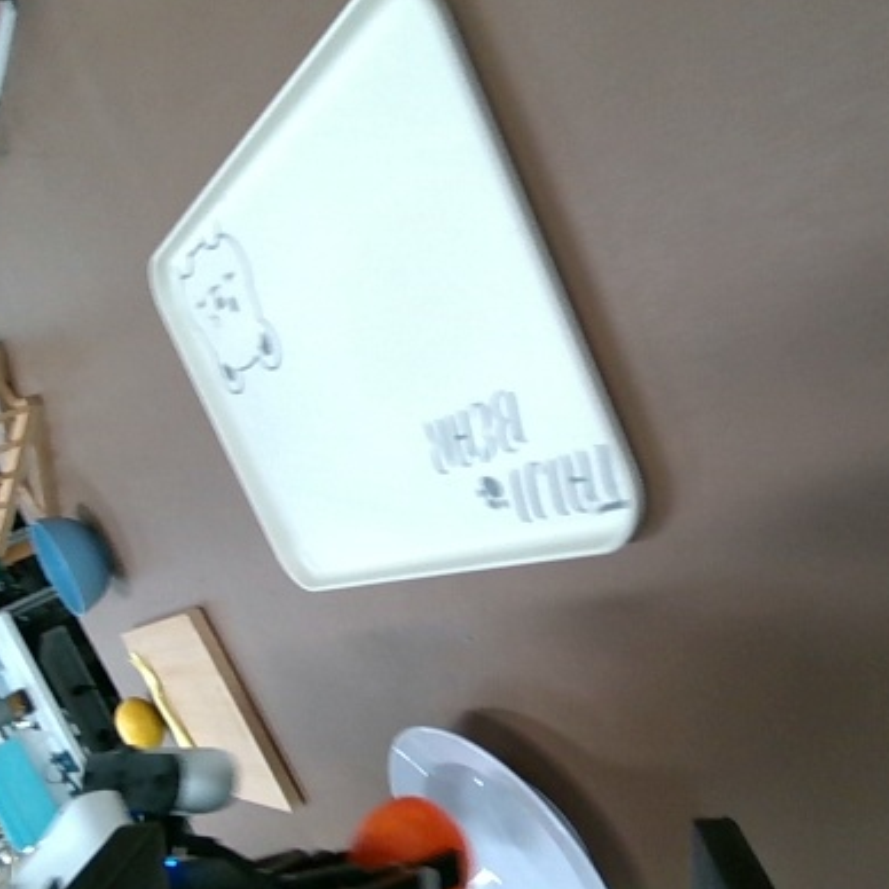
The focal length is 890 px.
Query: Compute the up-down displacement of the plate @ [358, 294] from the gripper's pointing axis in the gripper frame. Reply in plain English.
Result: Moving 0.139 m up aligns it.
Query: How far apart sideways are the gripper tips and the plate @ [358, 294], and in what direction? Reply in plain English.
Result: From here, 0.057 m to the left.
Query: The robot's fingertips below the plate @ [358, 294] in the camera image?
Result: Yes.
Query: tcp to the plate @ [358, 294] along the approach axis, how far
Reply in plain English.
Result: Still 0.334 m.
